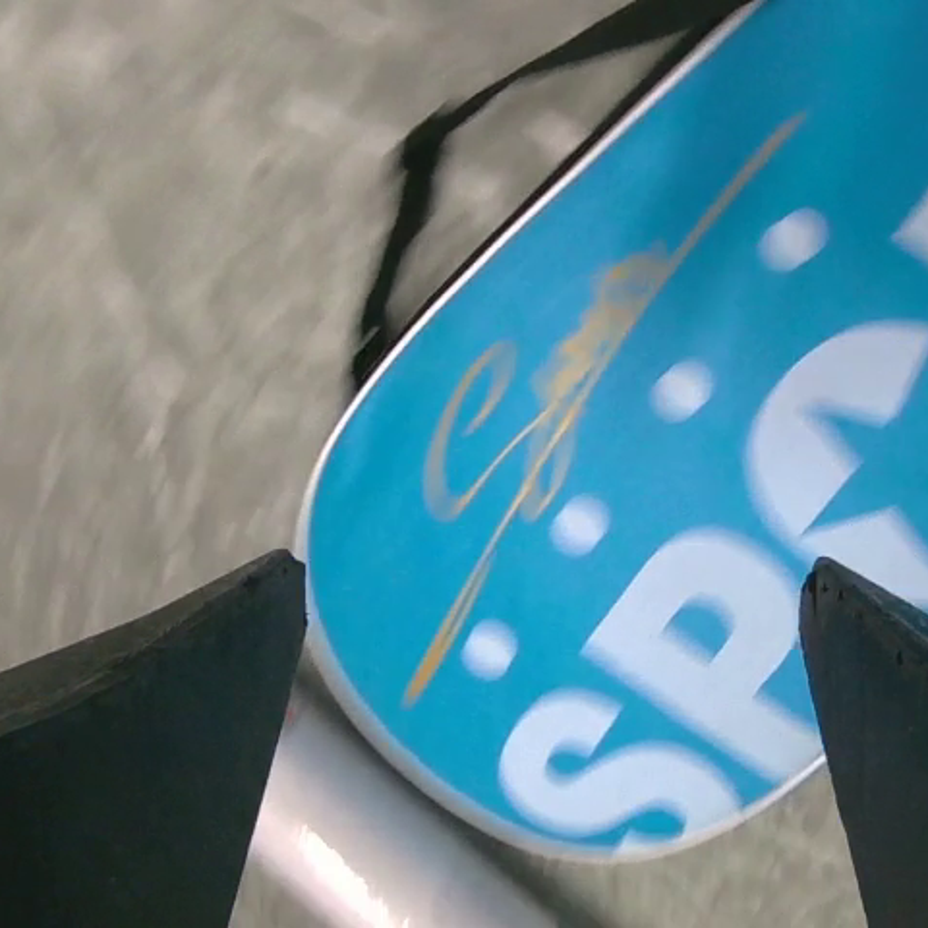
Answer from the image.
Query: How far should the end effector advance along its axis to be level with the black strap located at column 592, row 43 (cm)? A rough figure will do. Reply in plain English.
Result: Measured along the approach axis, the fingertips are short of the black strap located at column 592, row 43 by 22 cm.
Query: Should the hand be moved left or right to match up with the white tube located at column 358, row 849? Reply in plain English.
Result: For alignment with the white tube located at column 358, row 849, the direction of travel is left.
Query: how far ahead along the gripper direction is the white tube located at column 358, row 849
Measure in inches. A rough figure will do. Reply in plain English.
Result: Moving straight along its axis, the tool tip reaches the level of the white tube located at column 358, row 849 after 1 in.
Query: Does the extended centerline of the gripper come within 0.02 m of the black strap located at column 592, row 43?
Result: yep
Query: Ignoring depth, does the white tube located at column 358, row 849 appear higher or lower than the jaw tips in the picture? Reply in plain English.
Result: In the picture, the white tube located at column 358, row 849 appears lower than the jaw tips.
